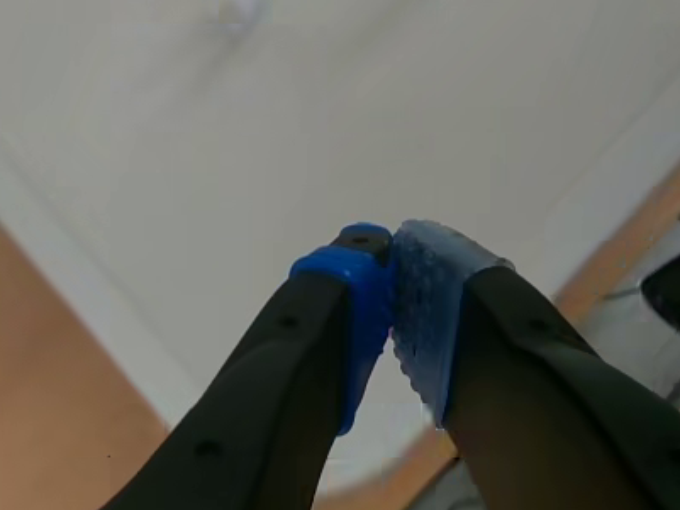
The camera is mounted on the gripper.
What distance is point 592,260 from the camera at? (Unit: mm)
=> Roughly 237mm
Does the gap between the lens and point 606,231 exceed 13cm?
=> Yep
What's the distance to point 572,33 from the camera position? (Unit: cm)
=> Roughly 24.9cm
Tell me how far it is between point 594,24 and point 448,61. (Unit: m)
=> Roughly 0.056m
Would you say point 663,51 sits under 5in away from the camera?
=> Nope
